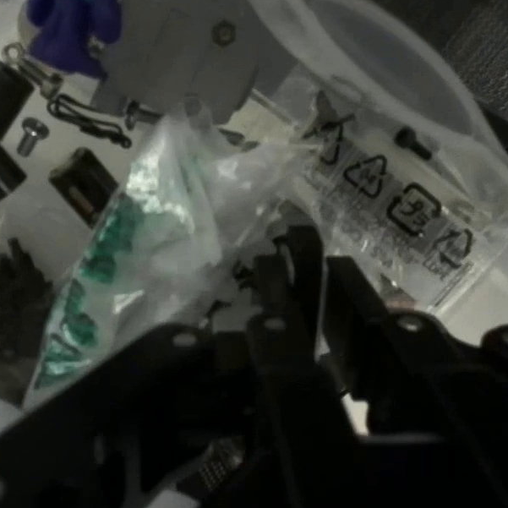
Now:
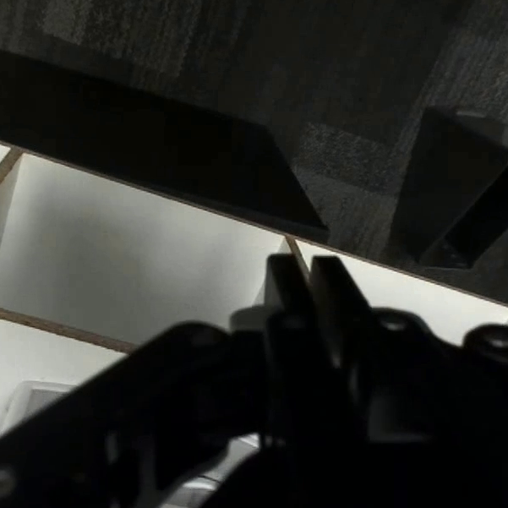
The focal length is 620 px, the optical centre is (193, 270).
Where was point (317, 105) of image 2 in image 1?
hidden
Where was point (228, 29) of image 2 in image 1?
out of view
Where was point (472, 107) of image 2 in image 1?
[475, 96]
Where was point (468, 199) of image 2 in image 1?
hidden
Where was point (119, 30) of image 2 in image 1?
out of view
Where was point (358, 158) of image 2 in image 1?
hidden
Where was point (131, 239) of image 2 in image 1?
hidden
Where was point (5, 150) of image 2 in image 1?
out of view
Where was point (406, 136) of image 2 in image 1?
hidden
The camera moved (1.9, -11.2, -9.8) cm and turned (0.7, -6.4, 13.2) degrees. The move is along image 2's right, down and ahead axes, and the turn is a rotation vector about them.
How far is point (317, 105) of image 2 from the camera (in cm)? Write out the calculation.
Same point in image 1: hidden, so can't triangulate
Estimated depth ≈ 109.7 cm
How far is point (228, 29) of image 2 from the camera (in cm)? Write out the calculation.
Same point in image 1: out of view, so can't triangulate
Estimated depth ≈ 103.4 cm
